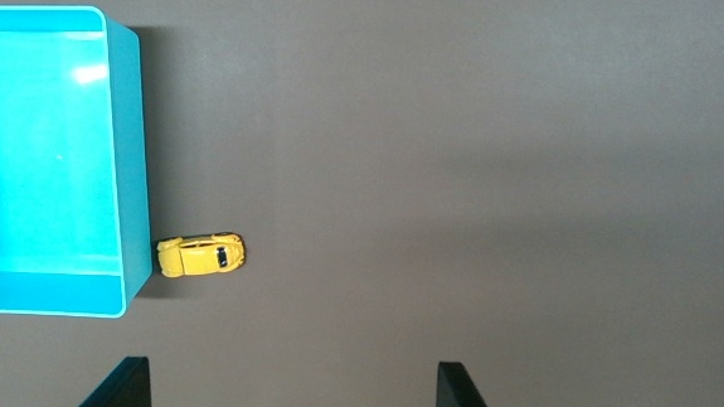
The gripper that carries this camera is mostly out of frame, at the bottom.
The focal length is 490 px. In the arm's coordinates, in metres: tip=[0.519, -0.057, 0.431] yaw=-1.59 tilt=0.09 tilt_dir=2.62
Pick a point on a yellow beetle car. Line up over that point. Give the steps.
Yellow beetle car: pixel (202, 255)
Spot straight below the gripper: (332, 195)
Gap right in the picture: about -0.157 m
Gap up in the picture: about -0.066 m
Picture right, in the arm's axes = (cos(yaw), sin(yaw)) = (cos(-1.59), sin(-1.59)) = (-0.019, -1.000)
Picture up, in the arm's axes = (-sin(yaw), cos(yaw)) = (1.000, -0.019)
Move = gap right * picture right + gap up * picture up = -0.157 * (-0.019, -1.000) + (-0.066) * (1.000, -0.019) = (-0.063, 0.158) m
Goal = tip + move = (0.519, -0.057) + (-0.063, 0.158) = (0.456, 0.101) m
Distance to move = sqrt((-0.063)^2 + 0.158^2) = 0.170 m
Lined up before the move (within 0.02 m)? 0.170 >= 0.02, so no
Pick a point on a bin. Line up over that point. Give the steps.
Bin: pixel (129, 148)
Spot straight below the gripper: (332, 195)
Gap right in the picture: about -0.223 m
Gap up in the picture: about 0.065 m
Picture right, in the arm's axes = (cos(yaw), sin(yaw)) = (cos(-1.59), sin(-1.59)) = (-0.019, -1.000)
Picture up, in the arm's axes = (-sin(yaw), cos(yaw)) = (1.000, -0.019)
Move = gap right * picture right + gap up * picture up = -0.223 * (-0.019, -1.000) + 0.065 * (1.000, -0.019) = (0.069, 0.222) m
Goal = tip + move = (0.519, -0.057) + (0.069, 0.222) = (0.588, 0.165) m
Distance to move = sqrt(0.069^2 + 0.222^2) = 0.232 m
Lined up before the move (within 0.02 m)? 0.232 >= 0.02, so no
